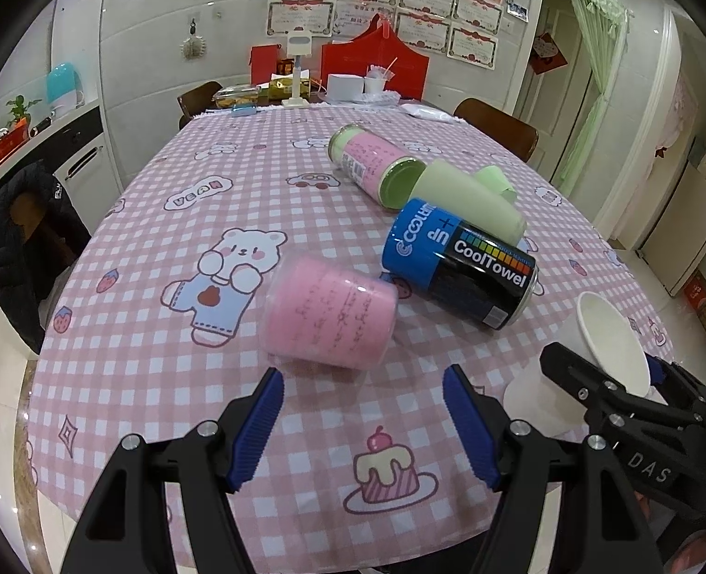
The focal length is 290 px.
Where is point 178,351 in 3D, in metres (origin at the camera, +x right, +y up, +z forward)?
(-0.124, -0.044, 0.173)

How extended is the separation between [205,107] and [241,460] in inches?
37.02

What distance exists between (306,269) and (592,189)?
2.418 metres

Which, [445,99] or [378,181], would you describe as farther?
[445,99]

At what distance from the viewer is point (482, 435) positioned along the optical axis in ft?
0.235

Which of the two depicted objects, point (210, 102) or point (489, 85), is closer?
point (210, 102)

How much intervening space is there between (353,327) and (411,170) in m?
0.205

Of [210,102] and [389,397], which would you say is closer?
[389,397]

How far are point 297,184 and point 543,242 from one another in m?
0.335

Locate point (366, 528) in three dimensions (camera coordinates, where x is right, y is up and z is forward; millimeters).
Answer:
(6, -129, 112)

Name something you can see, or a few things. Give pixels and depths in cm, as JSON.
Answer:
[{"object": "pink cup", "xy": [330, 319], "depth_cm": 14.0}, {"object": "pale green cup", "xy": [471, 205], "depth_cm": 22.5}, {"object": "pink checked tablecloth", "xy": [174, 358], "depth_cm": 16.8}]

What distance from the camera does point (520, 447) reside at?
61mm

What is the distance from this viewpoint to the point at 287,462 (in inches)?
5.34

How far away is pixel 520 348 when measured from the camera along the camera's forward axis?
0.203m

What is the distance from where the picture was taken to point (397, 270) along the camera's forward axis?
217mm

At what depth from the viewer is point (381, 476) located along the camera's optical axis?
0.441 ft

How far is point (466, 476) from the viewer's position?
0.442ft

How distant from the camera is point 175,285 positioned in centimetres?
21.3
